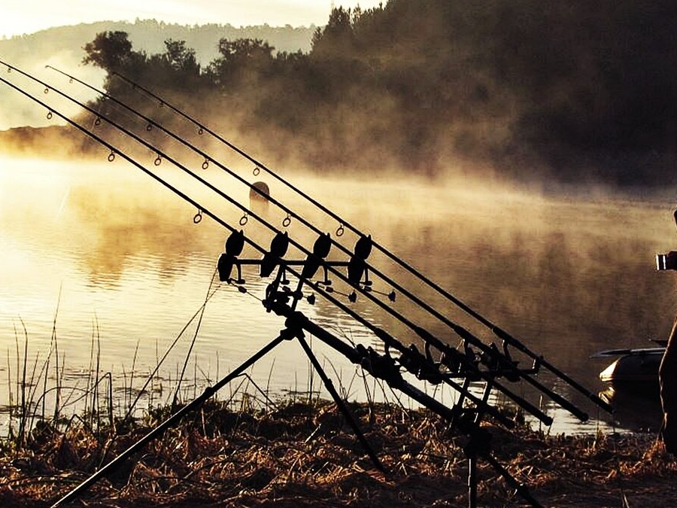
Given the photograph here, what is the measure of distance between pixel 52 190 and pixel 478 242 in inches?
903

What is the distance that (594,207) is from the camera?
1709 inches

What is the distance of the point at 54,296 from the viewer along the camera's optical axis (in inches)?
663

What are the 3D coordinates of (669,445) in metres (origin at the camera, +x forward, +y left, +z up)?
(7.44, -1.83, -1.06)

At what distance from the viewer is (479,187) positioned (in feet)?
177

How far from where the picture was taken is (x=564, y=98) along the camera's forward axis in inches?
2320

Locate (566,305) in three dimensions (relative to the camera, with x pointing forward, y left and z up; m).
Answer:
(18.11, -3.07, -0.70)

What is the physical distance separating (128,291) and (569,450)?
1088 cm

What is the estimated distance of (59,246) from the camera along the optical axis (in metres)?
25.1

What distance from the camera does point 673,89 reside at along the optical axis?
183ft

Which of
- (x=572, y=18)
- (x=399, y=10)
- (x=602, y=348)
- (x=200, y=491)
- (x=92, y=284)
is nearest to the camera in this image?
(x=200, y=491)

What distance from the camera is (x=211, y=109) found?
261 ft

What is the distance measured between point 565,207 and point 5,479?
38.5 meters

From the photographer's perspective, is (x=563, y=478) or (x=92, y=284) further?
(x=92, y=284)

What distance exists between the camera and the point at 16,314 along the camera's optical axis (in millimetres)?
15068

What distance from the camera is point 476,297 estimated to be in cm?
1864

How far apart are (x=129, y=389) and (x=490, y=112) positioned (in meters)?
53.1

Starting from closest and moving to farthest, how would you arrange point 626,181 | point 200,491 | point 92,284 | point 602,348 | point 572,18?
point 200,491, point 602,348, point 92,284, point 626,181, point 572,18

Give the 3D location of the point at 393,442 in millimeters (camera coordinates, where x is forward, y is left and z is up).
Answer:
(7580, -310, -1060)

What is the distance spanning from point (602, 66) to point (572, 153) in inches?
346

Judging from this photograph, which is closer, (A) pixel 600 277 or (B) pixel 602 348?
(B) pixel 602 348

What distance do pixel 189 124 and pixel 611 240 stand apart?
40037 mm

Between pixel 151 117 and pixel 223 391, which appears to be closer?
pixel 223 391
